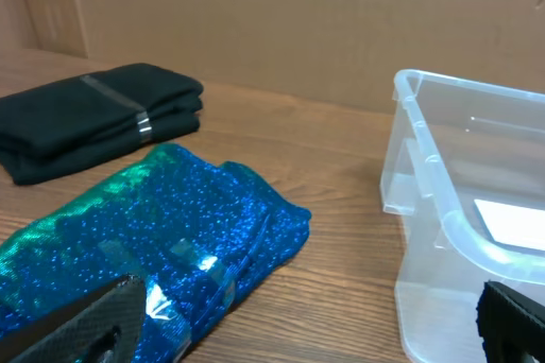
which one's farther from the fingertips, the sparkly garment at (185, 223) or the container at (496, 144)?
Answer:
The container.
Which horizontal direction in the frame leads the sparkly garment at (185, 223) to the cloth at (65, 125)?
Answer:
Left.
To get the cloth at (65, 125) onto the sparkly garment at (185, 223), is the required image direction down or up?
Answer:
Down.
